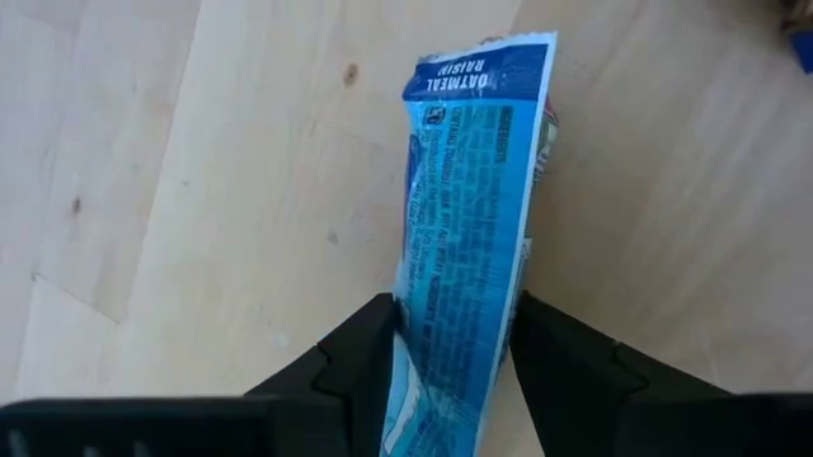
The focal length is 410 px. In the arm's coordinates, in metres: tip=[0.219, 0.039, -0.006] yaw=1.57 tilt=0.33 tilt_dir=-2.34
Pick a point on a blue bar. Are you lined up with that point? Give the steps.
Blue bar: at (464, 229)
Where the gripper would land: (447, 305)
Error right in the image ≈ 0.007 m
Error up in the image ≈ 0.023 m
Image right, in the arm's axes = (cos(yaw), sin(yaw)) = (cos(1.57), sin(1.57)) = (0.001, 1.000)
Image up, in the arm's axes = (-sin(yaw), cos(yaw)) = (-1.000, 0.001)
Move = error right · image right + error up · image up = 0.007 · (0.001, 1.000) + 0.023 · (-1.000, 0.001) = (-0.023, 0.007) m
New position = tip + move = (0.219, 0.039) + (-0.023, 0.007) = (0.196, 0.046) m
Length of the move = √((-0.023)² + 0.007²) = 0.024 m
Lined up (within 0.02 m)? 0.024 ≥ 0.02, so no
